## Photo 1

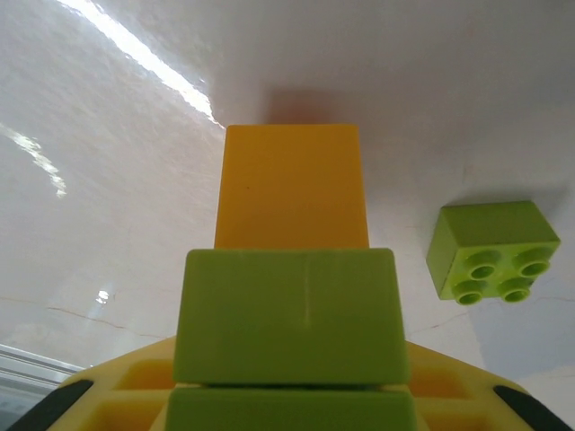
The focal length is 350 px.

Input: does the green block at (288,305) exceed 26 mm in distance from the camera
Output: yes
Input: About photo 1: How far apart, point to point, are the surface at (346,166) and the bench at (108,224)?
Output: 96 mm
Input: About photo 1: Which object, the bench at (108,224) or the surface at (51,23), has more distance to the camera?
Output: the bench at (108,224)
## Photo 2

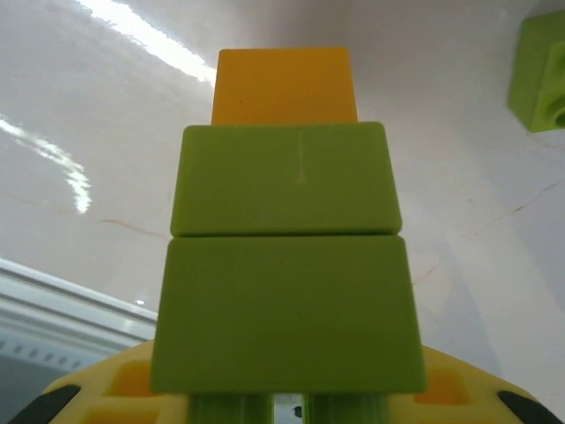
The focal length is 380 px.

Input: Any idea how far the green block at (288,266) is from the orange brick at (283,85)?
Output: 45 mm
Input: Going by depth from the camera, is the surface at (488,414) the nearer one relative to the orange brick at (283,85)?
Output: yes
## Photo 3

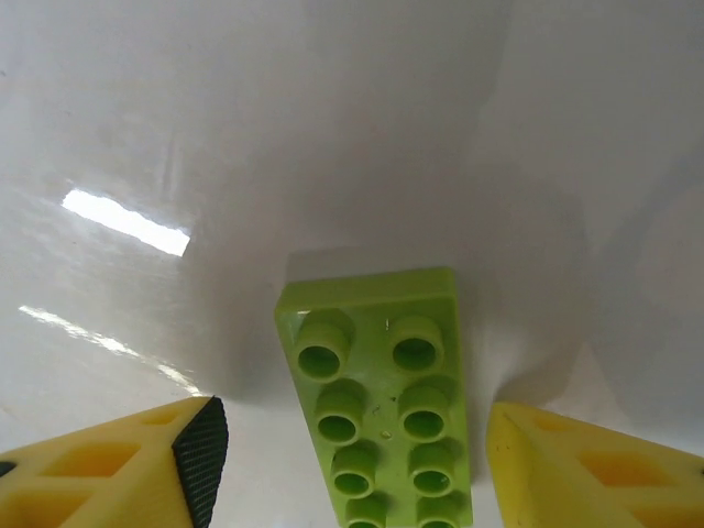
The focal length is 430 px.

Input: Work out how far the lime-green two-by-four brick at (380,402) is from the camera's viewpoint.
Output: 83 mm
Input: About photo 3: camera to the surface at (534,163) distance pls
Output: 67 mm
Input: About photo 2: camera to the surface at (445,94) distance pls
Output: 139 mm
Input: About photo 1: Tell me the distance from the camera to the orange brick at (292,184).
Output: 80 mm
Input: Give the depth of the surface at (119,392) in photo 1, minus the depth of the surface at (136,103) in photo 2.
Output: -82 mm
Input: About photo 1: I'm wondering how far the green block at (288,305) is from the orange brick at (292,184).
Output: 32 mm
